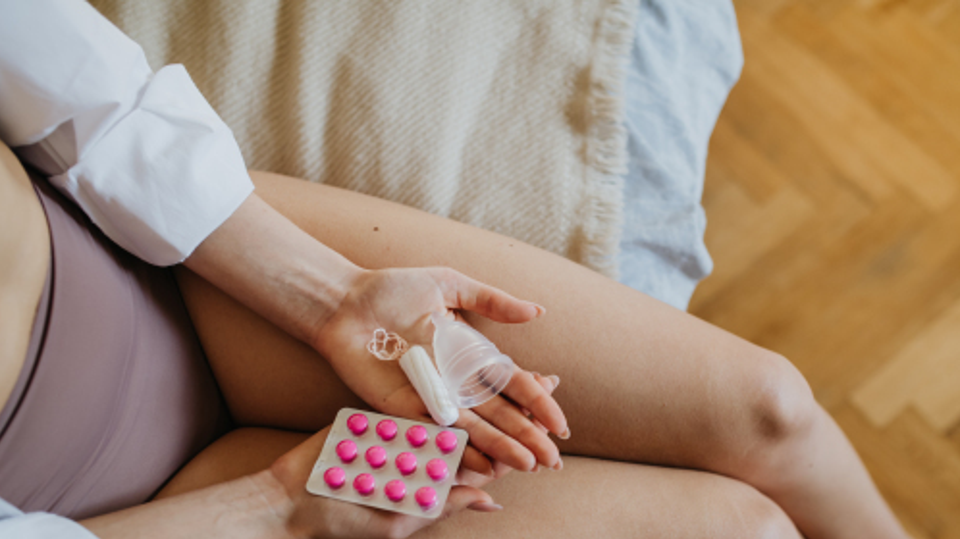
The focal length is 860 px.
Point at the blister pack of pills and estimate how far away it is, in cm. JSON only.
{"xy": [388, 462], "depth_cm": 59.4}
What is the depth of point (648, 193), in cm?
75.3
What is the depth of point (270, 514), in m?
0.585
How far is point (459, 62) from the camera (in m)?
0.737
